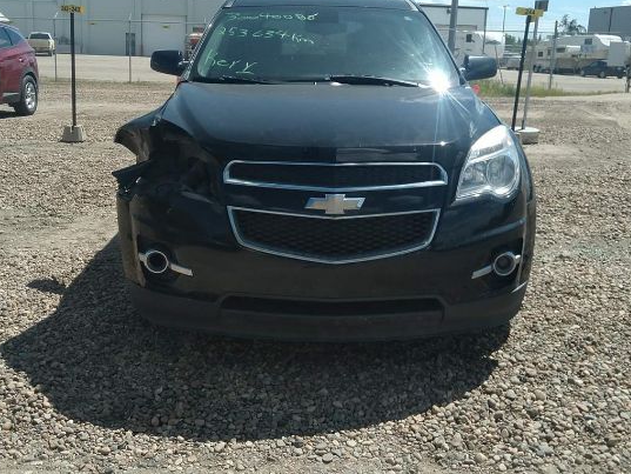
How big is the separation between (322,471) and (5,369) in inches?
64.4

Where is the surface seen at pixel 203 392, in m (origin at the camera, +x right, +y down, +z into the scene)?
(-0.50, 0.69, 3.25)

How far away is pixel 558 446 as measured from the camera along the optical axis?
2.91m

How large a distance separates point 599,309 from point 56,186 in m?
5.29

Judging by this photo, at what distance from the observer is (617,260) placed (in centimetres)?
524

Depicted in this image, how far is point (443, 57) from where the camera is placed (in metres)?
4.49

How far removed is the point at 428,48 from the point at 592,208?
124 inches

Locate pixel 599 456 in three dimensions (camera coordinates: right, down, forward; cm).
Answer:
(109, 84, 284)

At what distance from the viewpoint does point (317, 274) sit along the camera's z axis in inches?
120

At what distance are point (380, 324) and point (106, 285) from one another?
2074 mm

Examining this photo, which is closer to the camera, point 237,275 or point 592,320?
point 237,275

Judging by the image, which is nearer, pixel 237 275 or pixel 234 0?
pixel 237 275

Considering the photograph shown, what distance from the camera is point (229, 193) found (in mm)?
3112

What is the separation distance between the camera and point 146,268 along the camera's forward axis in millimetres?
3273

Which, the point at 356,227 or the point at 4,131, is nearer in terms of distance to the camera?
the point at 356,227

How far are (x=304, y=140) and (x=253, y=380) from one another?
44.1 inches

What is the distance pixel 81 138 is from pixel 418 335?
26.7 ft

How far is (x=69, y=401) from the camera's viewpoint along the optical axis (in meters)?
3.15

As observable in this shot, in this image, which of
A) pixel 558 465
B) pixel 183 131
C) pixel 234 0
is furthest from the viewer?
pixel 234 0

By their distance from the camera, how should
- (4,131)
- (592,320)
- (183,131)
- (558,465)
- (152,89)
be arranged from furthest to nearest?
(152,89) → (4,131) → (592,320) → (183,131) → (558,465)

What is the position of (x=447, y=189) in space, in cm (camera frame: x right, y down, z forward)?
(57, -21, 314)

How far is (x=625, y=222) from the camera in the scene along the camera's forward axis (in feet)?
20.8

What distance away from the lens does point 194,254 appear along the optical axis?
313cm
